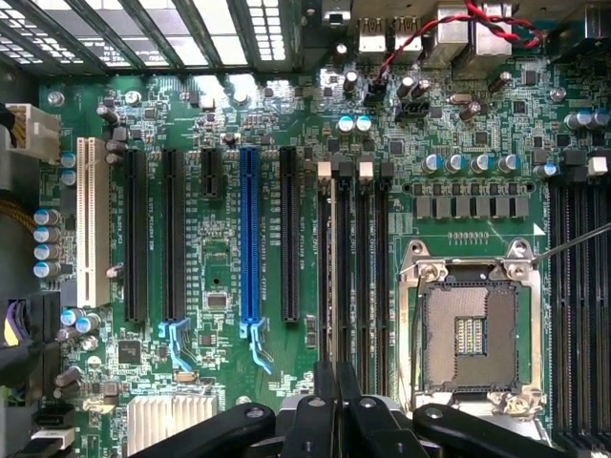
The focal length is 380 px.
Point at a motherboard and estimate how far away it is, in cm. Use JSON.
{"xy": [244, 229], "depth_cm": 19.5}
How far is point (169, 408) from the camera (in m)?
0.20
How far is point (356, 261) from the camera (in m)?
0.20
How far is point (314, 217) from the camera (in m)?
0.20
